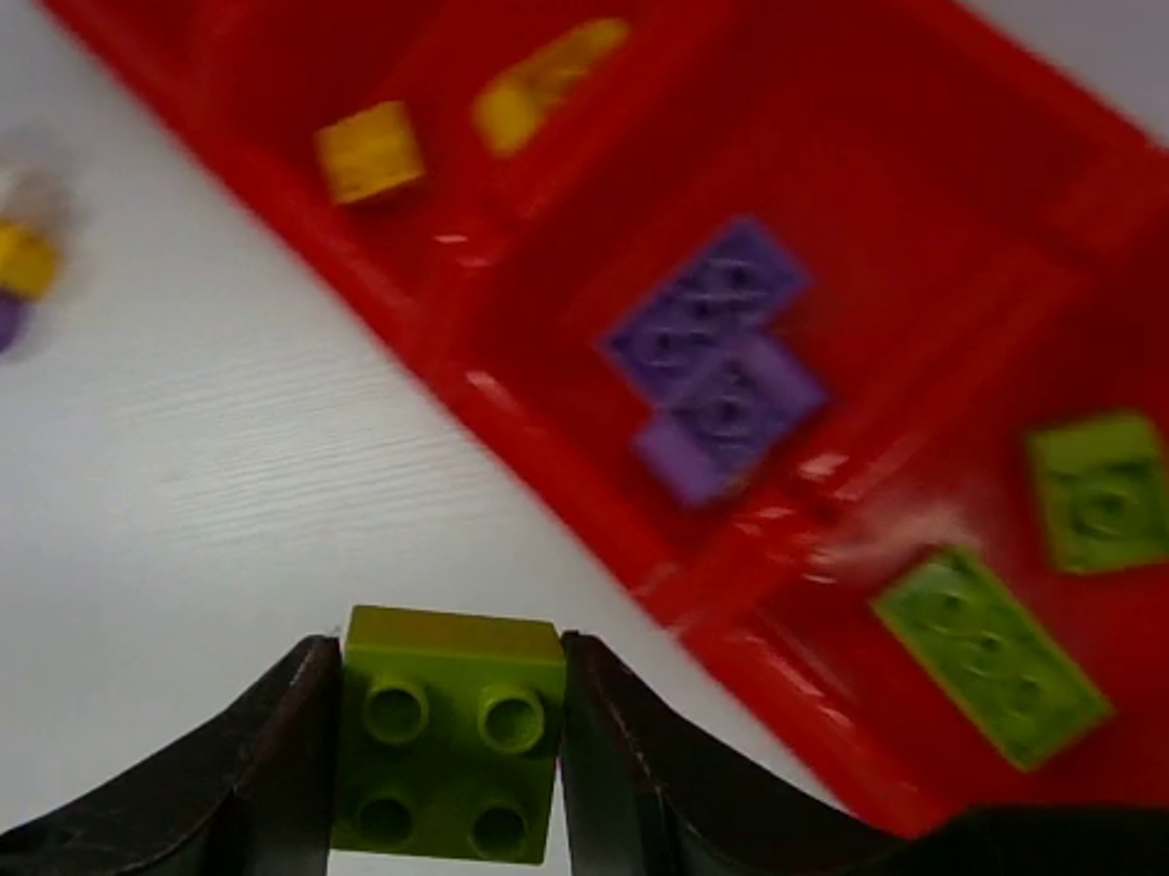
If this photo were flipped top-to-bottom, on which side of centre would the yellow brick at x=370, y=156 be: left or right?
Left.
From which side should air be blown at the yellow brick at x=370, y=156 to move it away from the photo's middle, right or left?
Right.
